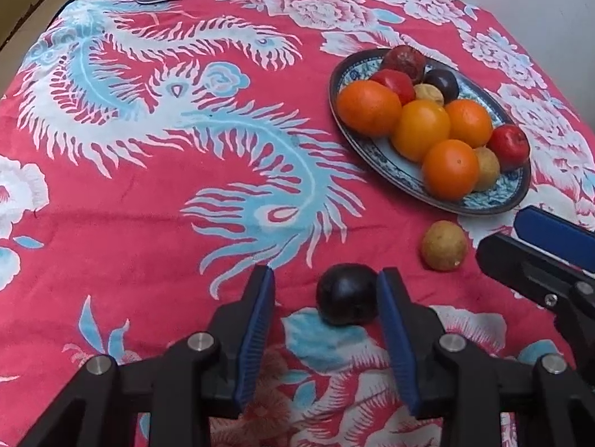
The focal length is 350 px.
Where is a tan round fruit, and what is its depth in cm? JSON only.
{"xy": [444, 245], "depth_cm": 14.7}
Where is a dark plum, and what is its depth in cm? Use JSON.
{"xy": [347, 294], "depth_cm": 12.3}
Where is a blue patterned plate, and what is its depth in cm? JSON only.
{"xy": [494, 200], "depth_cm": 18.8}
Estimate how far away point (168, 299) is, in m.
0.12
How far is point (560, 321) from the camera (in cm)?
9.5
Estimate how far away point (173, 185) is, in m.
0.15
